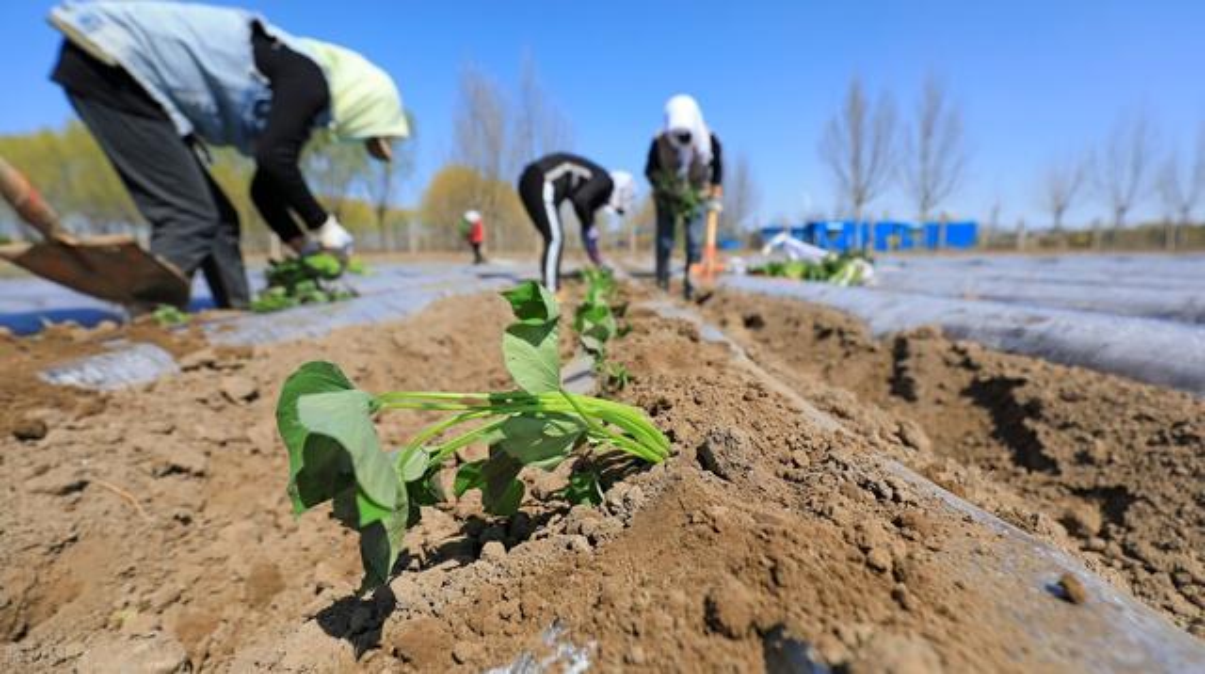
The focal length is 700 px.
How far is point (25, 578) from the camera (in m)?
1.132
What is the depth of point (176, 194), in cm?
230.9
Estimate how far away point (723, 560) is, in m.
0.865
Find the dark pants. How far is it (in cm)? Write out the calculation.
Position in the image: (174, 198)
Edge pixels: (70, 95), (249, 302)
Span in the image = √((249 - 70)² + (302 - 95)²) = 274 px
Physical span ≈ 90.8 cm
Distance = focal length × physical span / span in the image = 700 × 90.8 / 274 = 232.0 cm
